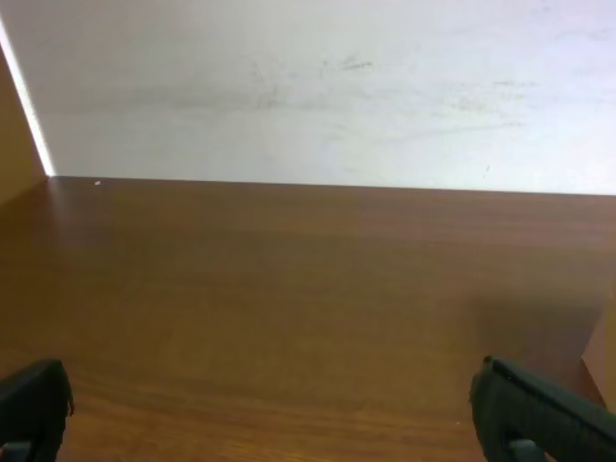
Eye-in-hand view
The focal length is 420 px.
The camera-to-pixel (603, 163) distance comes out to 0.567 metres.
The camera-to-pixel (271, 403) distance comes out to 0.290 metres.
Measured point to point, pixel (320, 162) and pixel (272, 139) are 0.077 metres apart.
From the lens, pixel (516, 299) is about 0.392 metres away.
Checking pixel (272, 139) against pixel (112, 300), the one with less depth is pixel (112, 300).
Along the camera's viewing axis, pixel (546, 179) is 0.586 metres out.
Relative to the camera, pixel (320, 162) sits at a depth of 0.618 metres.
